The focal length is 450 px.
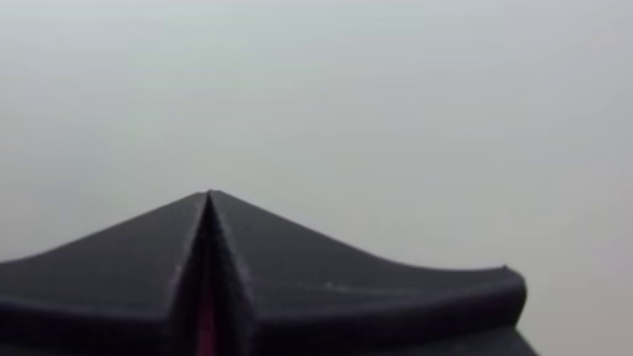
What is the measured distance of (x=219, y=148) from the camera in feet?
1.719

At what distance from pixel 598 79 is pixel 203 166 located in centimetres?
55.7

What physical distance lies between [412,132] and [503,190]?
0.150 m

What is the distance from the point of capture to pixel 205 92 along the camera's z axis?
51.5cm

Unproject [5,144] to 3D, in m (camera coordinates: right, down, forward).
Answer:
(-0.409, -0.029, 0.502)

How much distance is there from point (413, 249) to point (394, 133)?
146mm

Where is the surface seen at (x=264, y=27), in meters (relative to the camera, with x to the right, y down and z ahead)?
(-0.059, -0.177, 0.512)

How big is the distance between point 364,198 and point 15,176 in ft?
1.487

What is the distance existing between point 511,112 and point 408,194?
0.560 feet

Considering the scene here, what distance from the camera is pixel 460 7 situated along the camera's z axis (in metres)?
0.527

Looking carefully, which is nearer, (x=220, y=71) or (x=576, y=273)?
(x=220, y=71)

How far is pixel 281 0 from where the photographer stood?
1.672ft

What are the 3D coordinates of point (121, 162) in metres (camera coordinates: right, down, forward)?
(-0.235, -0.014, 0.517)

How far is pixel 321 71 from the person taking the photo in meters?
0.522

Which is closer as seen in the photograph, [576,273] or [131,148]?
[131,148]

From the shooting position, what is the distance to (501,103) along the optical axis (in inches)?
21.42

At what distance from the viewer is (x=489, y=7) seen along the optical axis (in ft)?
1.738

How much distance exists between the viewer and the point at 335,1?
51.5 cm

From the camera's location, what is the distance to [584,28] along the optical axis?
54.4 centimetres

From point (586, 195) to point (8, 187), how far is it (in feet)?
2.623
